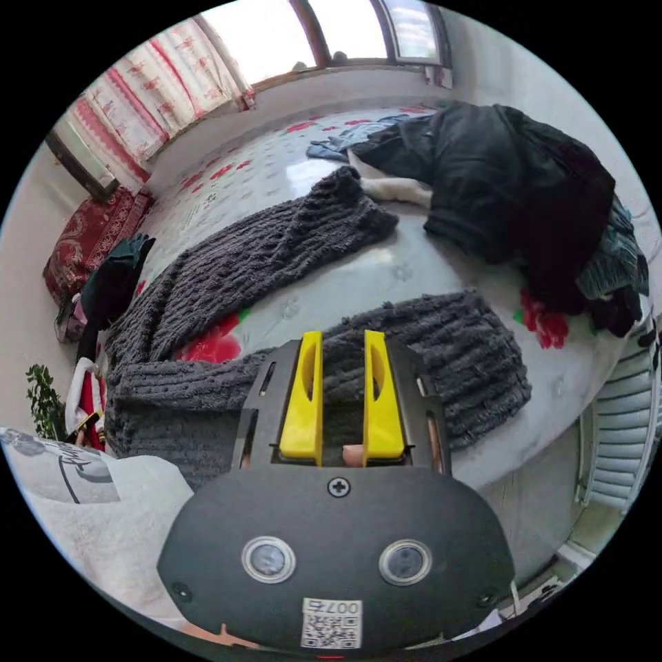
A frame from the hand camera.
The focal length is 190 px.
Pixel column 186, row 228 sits 57.5 centimeters from the camera.
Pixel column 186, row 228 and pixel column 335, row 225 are 67.9 centimeters apart.
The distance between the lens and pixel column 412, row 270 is 30.6 centimeters.
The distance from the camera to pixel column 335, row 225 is 34.4 centimeters.
